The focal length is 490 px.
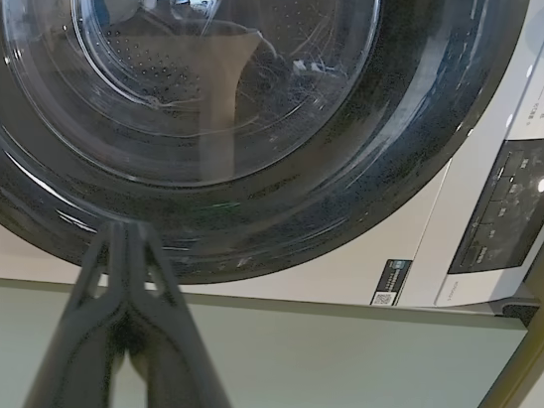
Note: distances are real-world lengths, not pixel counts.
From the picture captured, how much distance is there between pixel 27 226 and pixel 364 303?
35.3 centimetres

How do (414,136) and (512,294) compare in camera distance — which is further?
(512,294)

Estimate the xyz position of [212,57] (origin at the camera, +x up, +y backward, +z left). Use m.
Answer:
(0.125, -0.412, 0.048)

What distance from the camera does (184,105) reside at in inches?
16.83

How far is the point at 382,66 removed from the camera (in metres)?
0.412

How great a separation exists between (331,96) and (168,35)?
14.6 cm

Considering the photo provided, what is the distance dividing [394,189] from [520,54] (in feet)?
0.450

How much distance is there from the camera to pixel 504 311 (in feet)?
1.935

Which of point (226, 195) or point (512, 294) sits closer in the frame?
point (226, 195)

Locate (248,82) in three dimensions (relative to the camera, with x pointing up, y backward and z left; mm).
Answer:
(103, -424, 19)

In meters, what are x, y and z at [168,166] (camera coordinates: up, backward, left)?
(0.034, -0.446, 0.094)

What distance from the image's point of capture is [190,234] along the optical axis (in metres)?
0.461

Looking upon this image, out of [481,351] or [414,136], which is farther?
[481,351]

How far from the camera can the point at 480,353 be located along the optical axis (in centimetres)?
60.9

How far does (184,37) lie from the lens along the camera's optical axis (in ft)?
1.321

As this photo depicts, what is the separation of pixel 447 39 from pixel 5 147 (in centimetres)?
36.3

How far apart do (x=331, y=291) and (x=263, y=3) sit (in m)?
0.300

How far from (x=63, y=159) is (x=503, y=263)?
435mm

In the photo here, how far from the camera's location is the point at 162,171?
0.447 metres

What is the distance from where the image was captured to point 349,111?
430 millimetres

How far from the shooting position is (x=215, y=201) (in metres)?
0.455
